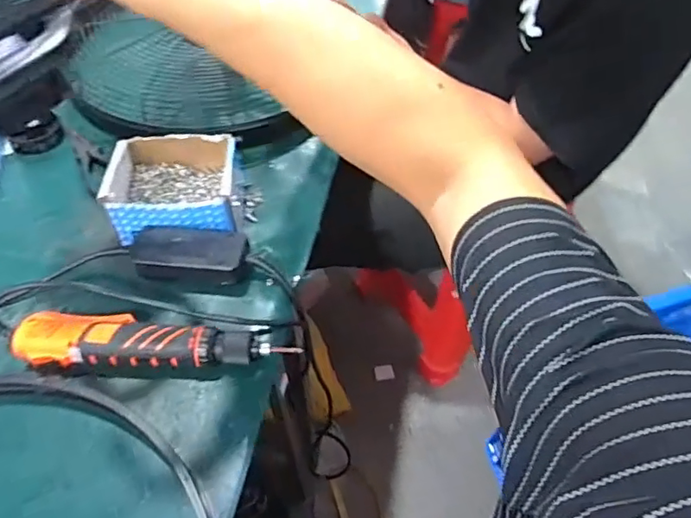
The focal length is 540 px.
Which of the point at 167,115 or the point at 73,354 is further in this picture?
the point at 167,115

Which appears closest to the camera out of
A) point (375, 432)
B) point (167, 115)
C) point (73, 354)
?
point (73, 354)

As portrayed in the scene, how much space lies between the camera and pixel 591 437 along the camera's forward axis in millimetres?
224

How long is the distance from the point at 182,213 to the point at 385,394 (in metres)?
0.84

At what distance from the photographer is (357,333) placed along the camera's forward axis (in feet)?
4.43

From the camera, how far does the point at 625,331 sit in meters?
0.24

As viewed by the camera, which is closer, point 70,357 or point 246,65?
point 246,65

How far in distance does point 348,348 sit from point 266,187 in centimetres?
72.9

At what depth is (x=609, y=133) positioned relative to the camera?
2.312 ft

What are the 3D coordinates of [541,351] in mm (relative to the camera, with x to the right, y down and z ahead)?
(93, 44, 253)

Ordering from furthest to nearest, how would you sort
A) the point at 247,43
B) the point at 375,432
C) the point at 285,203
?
the point at 375,432
the point at 285,203
the point at 247,43

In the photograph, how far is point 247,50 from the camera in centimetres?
33.5

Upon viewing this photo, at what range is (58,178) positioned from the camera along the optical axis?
71.0 centimetres

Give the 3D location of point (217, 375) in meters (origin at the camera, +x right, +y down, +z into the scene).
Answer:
(-0.124, 0.114, 0.540)

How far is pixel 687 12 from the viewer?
610 millimetres

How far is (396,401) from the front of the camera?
4.218 feet

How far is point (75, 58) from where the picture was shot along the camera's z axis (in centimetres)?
72.6

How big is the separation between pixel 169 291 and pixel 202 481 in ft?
0.67

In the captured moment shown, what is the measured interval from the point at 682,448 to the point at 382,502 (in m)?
1.09

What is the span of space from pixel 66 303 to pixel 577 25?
666 mm

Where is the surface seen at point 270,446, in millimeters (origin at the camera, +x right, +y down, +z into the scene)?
(-135, 344, 1009)

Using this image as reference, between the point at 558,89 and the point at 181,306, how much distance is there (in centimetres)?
52.6

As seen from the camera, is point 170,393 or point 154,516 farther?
point 170,393
